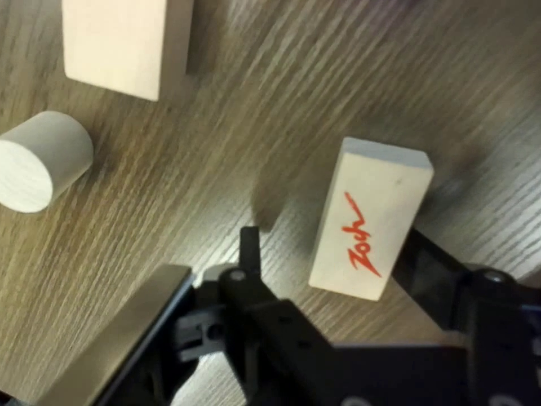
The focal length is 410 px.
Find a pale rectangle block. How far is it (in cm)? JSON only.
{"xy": [370, 226], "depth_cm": 13.6}
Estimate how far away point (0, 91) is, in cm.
16.4
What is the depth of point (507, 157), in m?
0.141
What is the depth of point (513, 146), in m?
0.139
